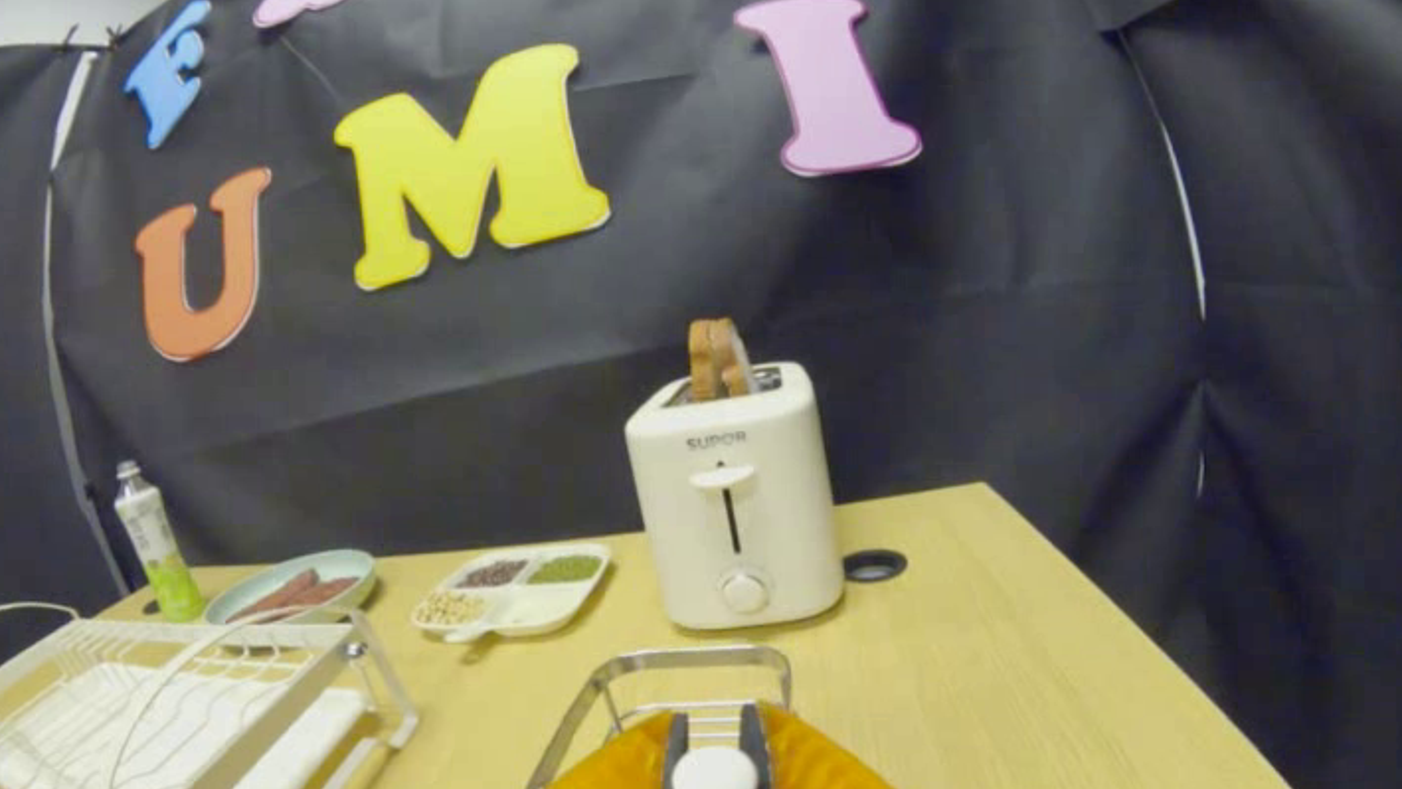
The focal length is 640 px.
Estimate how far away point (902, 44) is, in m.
0.563
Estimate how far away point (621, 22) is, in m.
0.584
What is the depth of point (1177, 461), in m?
0.660
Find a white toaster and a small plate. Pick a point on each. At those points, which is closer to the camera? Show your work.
White toaster: at (730, 471), depth ≈ 36.0 cm
Small plate: at (345, 564), depth ≈ 61.5 cm
Compare the depths: 36.0 < 61.5
Answer: white toaster
